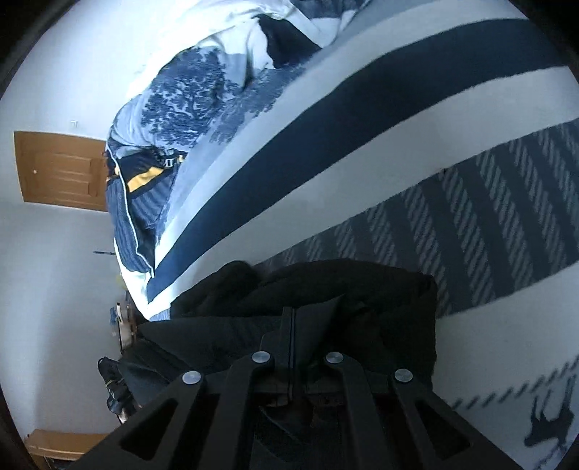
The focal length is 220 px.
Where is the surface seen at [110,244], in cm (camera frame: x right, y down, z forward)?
(-195.7, -12.1, 178.4)

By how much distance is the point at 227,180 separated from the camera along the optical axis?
1.156ft

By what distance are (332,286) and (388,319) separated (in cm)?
5.2

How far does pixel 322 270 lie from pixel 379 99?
0.178 m

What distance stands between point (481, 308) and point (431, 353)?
47 mm

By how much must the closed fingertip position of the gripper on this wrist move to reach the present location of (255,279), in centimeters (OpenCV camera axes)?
(-4.5, -0.9, 12.3)

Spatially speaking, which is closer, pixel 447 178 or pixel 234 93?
pixel 447 178

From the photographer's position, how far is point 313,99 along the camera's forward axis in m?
0.233

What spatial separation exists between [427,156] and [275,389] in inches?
7.23

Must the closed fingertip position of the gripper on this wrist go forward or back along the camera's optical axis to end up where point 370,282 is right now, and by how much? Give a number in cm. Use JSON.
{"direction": "forward", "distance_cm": 2.7}

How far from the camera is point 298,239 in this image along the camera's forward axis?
0.747ft

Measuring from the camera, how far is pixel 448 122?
12.5 centimetres

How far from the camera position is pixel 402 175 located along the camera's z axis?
15.6cm

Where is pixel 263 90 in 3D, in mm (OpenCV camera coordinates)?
(-55, -298, 319)

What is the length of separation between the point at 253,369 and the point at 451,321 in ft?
0.431

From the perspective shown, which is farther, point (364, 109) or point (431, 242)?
point (364, 109)

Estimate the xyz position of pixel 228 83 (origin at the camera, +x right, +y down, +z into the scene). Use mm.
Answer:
(-132, -349, 340)

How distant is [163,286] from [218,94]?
0.567m

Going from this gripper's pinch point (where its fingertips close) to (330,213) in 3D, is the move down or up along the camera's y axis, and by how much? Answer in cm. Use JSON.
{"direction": "up", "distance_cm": 7.6}

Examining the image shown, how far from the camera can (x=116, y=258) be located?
1.731 meters

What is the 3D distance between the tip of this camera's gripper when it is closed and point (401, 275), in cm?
8.0

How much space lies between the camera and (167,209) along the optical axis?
64.9 cm

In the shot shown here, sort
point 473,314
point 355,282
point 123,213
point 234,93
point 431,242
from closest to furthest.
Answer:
point 473,314
point 431,242
point 355,282
point 234,93
point 123,213

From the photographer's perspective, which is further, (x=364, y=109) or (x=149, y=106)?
(x=149, y=106)

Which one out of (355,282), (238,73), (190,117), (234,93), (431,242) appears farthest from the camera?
(190,117)

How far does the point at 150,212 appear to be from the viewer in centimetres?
67.8

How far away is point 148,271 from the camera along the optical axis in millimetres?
752
